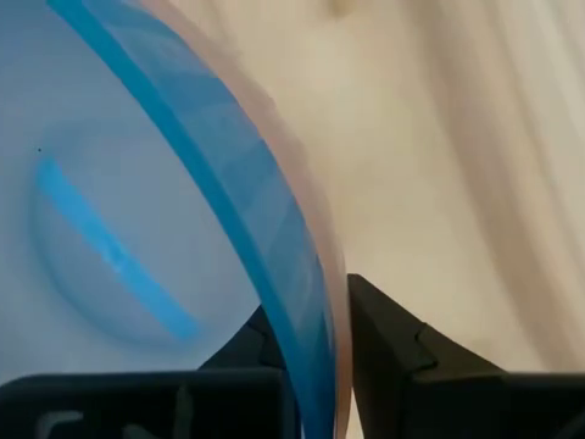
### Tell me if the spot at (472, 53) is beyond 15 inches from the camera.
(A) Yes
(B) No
(B) No

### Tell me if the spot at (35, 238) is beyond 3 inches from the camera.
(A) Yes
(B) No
(A) Yes

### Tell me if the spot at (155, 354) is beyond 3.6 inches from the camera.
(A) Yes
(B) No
(A) Yes

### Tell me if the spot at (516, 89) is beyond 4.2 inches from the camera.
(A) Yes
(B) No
(A) Yes

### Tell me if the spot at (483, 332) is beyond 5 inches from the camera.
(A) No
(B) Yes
(B) Yes

